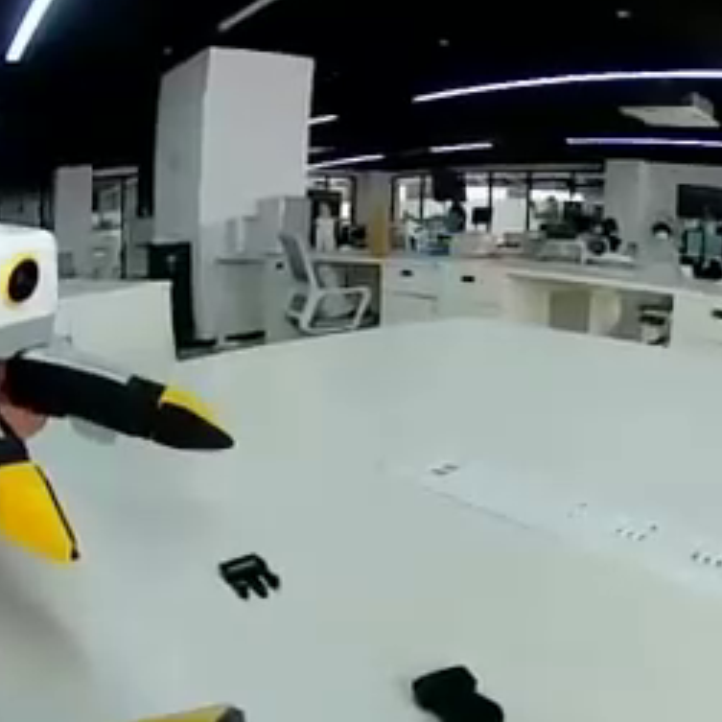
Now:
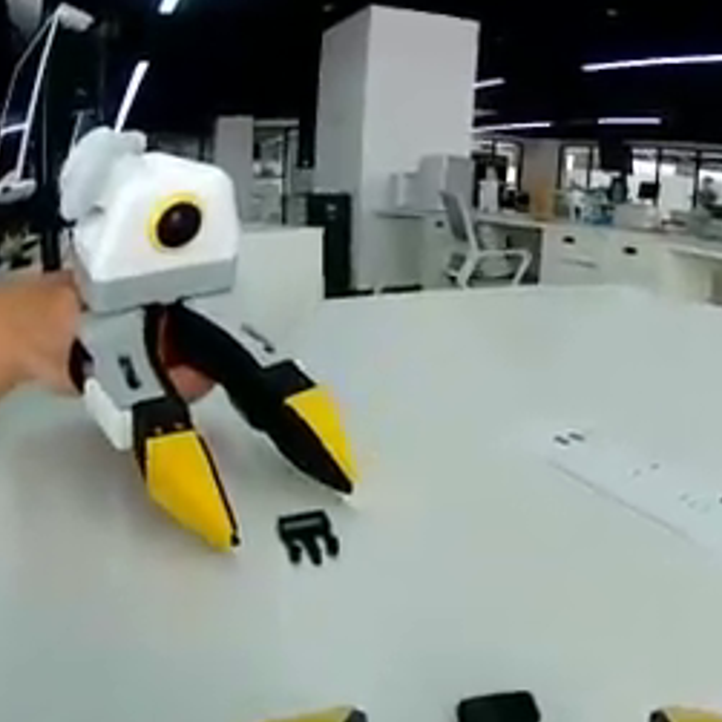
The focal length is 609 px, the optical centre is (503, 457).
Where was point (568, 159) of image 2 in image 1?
[400, 190]
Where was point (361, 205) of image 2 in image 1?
[200, 253]
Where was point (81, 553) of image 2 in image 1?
[47, 616]
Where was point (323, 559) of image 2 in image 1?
[267, 596]
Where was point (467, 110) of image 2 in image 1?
[302, 148]
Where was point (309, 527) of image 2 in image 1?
[248, 569]
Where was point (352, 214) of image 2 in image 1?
[192, 263]
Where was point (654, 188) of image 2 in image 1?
[487, 212]
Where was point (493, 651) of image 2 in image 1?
[423, 643]
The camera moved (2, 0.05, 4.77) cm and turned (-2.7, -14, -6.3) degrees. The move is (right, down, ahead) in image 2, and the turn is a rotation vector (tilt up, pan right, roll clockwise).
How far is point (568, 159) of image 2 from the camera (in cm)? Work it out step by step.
Same point in image 1: (400, 190)
Lens distortion: too large to triangulate
Depth by eye: about 460.6 cm
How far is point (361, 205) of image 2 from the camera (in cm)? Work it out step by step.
Same point in image 1: (200, 253)
Lens distortion: too large to triangulate
Depth by eye: about 433.4 cm
